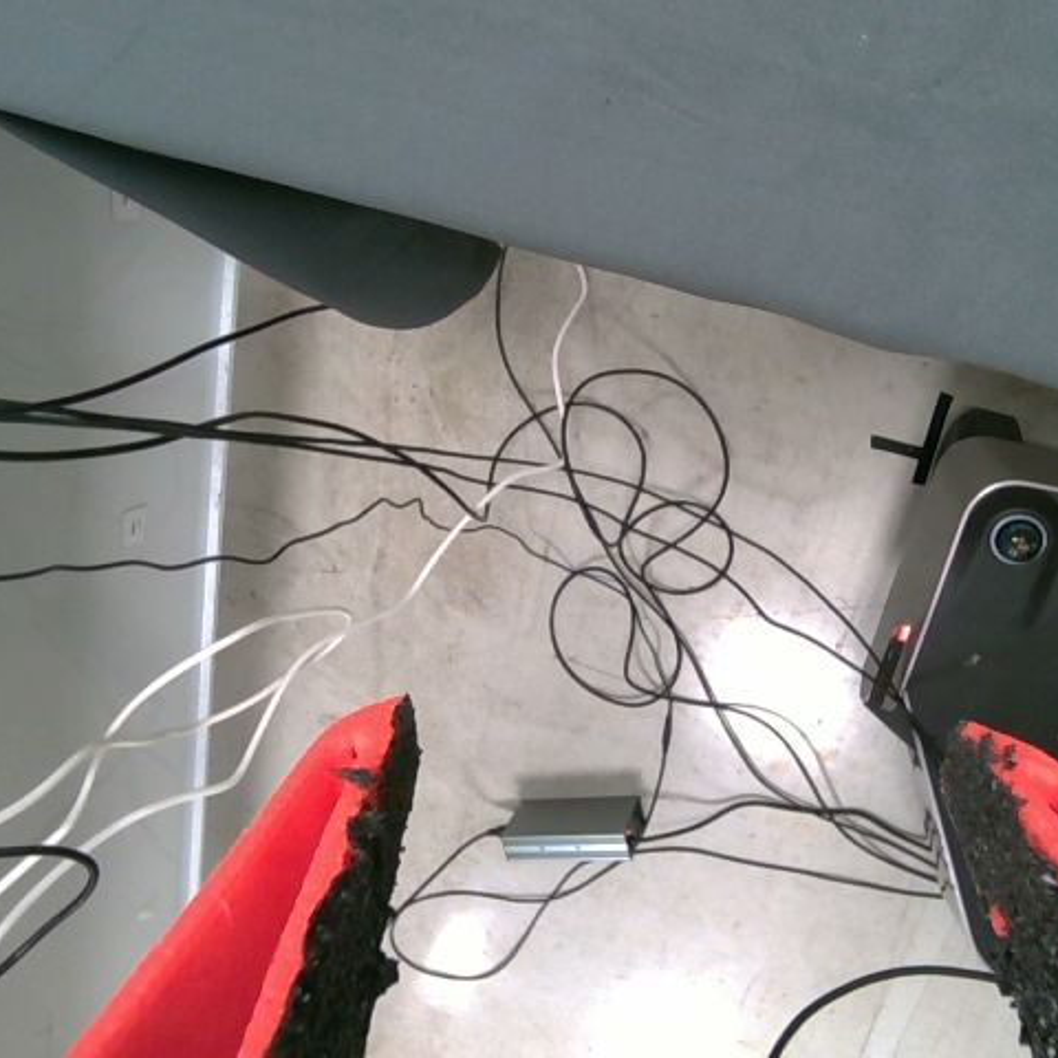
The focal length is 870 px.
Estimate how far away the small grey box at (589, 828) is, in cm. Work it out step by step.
True span ≈ 23.0 cm
Opposite edges: (503, 832), (642, 827)
Span in the image = √((642 - 503)² + (832 - 827)²) = 139 px
Distance = focal length · true span / span in the image = 870 · 23.0 / 139 = 144.0 cm
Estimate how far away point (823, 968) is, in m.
1.441
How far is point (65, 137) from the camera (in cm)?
30.7
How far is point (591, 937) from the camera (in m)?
1.549
